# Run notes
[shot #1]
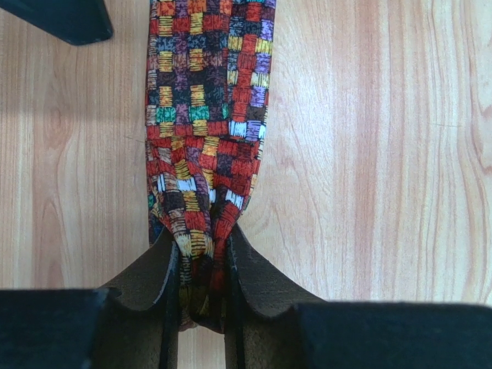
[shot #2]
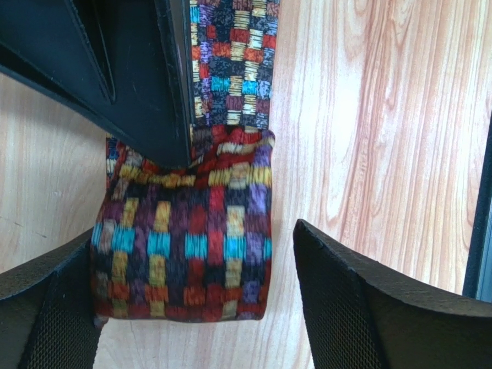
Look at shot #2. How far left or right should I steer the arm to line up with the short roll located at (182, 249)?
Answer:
Left: 0.007 metres.
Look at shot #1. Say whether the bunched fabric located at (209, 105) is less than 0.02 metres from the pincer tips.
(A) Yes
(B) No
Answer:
(B)
